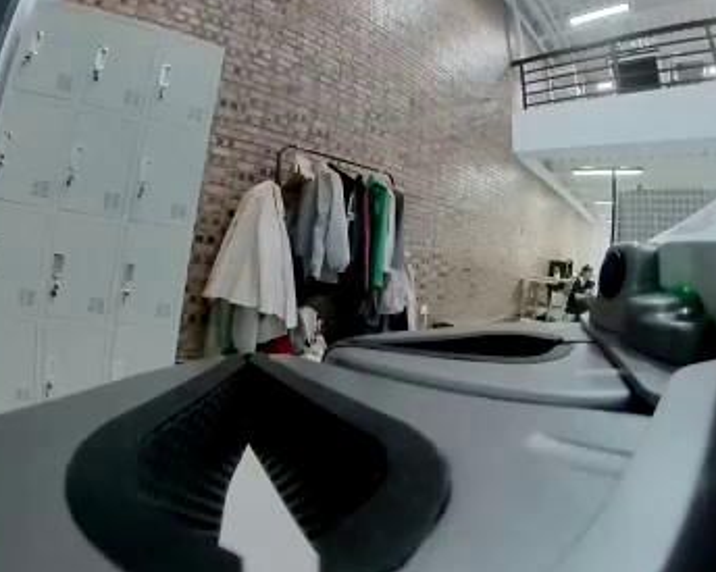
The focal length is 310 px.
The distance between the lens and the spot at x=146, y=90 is 0.9 m.
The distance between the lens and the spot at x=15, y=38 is 0.4 m.
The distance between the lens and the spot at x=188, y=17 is 1.2 m.
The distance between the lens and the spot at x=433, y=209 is 3.2 m.
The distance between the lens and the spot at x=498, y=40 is 4.3 m.
